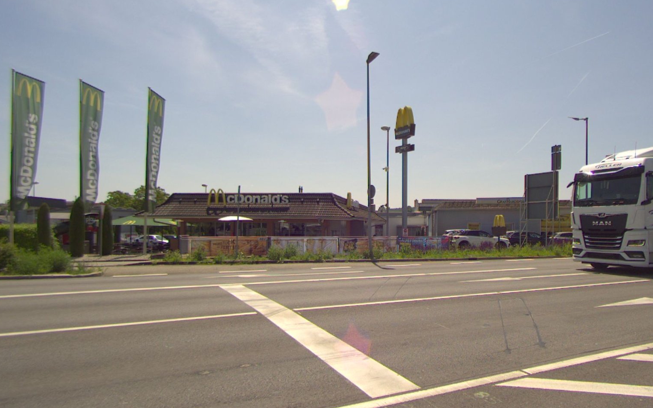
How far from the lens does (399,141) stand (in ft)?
147

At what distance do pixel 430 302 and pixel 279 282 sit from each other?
4.60m

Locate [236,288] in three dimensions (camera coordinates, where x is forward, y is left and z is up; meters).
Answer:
(10.15, 2.10, -1.91)

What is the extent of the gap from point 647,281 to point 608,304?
166 inches

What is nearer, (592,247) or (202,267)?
(592,247)

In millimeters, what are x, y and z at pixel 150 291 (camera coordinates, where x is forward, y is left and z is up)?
(9911, 3940, -1910)

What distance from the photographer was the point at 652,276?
11432 mm

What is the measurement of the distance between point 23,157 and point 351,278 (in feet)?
67.5

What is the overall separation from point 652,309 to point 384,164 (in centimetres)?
2076

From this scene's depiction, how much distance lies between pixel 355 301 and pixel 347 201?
25937 millimetres

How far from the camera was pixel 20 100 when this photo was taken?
23.4m

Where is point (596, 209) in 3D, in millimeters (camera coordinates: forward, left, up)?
(13094, -8813, -169)

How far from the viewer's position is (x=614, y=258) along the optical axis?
12440mm

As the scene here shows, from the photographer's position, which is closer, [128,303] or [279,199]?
[128,303]

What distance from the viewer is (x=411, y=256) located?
18.5m

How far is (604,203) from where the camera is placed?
42.4 ft

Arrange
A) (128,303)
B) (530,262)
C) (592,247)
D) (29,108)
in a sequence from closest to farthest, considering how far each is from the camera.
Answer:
1. (128,303)
2. (592,247)
3. (530,262)
4. (29,108)

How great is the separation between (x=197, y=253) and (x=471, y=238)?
19978 mm

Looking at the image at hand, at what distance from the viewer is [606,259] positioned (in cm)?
1270

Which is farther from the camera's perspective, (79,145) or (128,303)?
(79,145)

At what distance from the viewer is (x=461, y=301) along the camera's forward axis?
784cm

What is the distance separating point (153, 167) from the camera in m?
25.6

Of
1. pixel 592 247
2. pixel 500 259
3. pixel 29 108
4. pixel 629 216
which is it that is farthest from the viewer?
pixel 29 108
